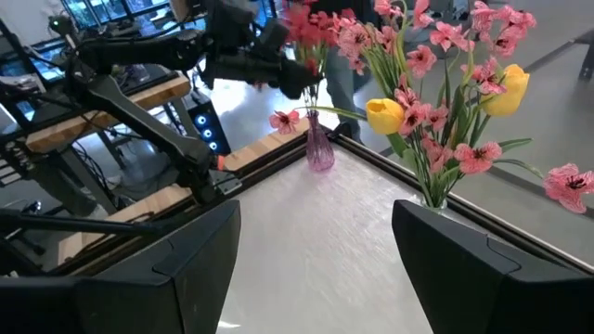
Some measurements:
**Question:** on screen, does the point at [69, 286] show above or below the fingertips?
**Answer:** below

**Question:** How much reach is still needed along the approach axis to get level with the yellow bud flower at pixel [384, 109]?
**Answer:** around 183 millimetres

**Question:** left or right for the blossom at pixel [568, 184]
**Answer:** right

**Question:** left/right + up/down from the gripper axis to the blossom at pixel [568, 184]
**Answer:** 189 millimetres to the right, 35 millimetres down

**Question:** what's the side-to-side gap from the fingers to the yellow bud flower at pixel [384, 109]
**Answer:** 71 millimetres to the right

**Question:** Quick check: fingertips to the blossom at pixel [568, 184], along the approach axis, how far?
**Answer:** around 104 millimetres

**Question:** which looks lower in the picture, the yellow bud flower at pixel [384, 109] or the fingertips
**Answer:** the fingertips

